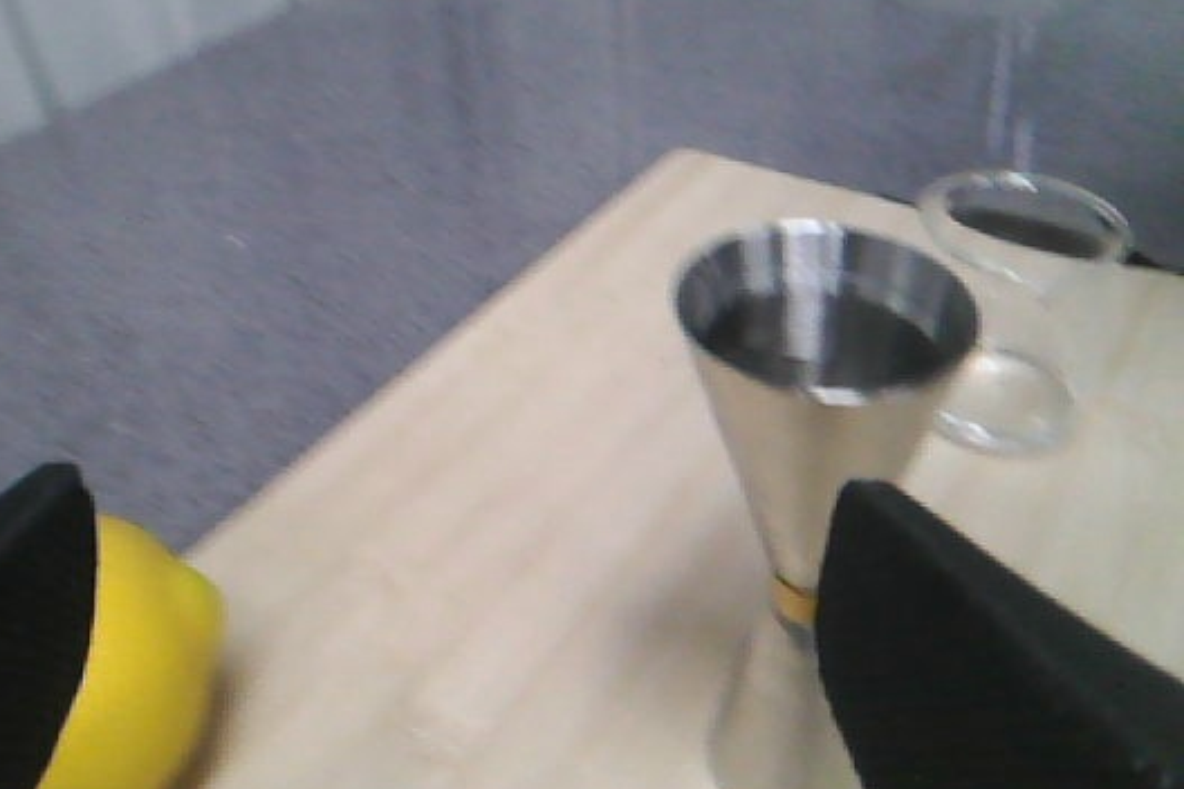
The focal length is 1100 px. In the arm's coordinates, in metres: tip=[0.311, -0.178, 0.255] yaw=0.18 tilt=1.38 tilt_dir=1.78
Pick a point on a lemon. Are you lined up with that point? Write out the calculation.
Lemon: at (142, 695)
Spot straight below the gripper: below the picture
Error right in the picture ≈ -0.072 m
Error up in the picture ≈ 0.056 m
Picture right, in the arm's axes = (cos(yaw), sin(yaw)) = (cos(0.18), sin(0.18)) = (0.984, 0.179)
Picture up, in the arm's axes = (-sin(yaw), cos(yaw)) = (-0.179, 0.984)
Move = error right × picture right + error up × picture up = -0.072 × (0.984, 0.179) + 0.056 × (-0.179, 0.984) = (-0.081, 0.042) m
New position = tip + move = (0.311, -0.178) + (-0.081, 0.042) = (0.230, -0.136) m
Length of the move = √((-0.081)² + 0.042²) = 0.091 m
Lined up (within 0.02 m)? 0.091 ≥ 0.02, so no
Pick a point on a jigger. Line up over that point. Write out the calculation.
Jigger: at (826, 418)
Spot straight below the gripper: below the picture
Error right in the picture ≈ 0.054 m
Error up in the picture ≈ 0.049 m
Picture right, in the arm's axes = (cos(yaw), sin(yaw)) = (cos(0.18), sin(0.18)) = (0.984, 0.179)
Picture up, in the arm's axes = (-sin(yaw), cos(yaw)) = (-0.179, 0.984)
Move = error right × picture right + error up × picture up = 0.054 × (0.984, 0.179) + 0.049 × (-0.179, 0.984) = (0.044, 0.058) m
New position = tip + move = (0.311, -0.178) + (0.044, 0.058) = (0.355, -0.120) m
Length of the move = √(0.044² + 0.058²) = 0.073 m
Lined up before the move (within 0.02 m)? 0.073 ≥ 0.02, so no
